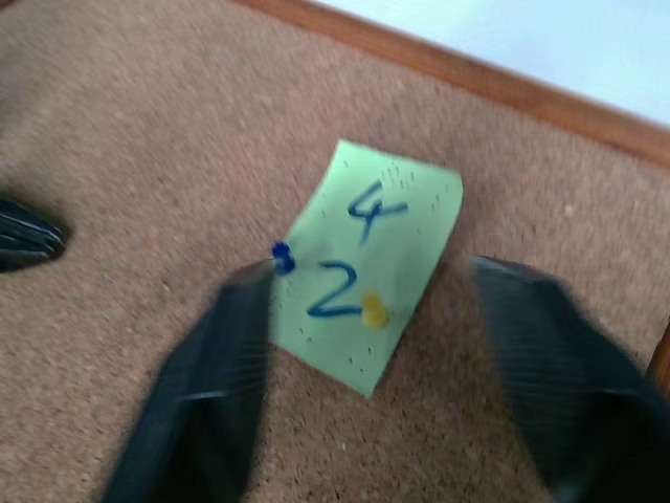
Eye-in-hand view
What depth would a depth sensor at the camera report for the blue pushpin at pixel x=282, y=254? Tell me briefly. Close to 139 mm.
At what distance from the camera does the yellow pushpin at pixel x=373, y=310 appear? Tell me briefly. I'd say 130 mm.
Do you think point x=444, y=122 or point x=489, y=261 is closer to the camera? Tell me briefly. The nearer one is point x=489, y=261.
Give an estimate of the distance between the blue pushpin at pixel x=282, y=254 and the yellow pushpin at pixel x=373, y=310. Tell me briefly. It comes to 36 mm.
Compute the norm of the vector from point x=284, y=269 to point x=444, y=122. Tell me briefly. That's roughly 91 mm.
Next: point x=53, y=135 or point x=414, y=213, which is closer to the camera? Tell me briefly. Point x=414, y=213 sits closer.
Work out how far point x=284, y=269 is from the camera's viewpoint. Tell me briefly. About 139 mm.
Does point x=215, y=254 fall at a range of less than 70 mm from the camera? no
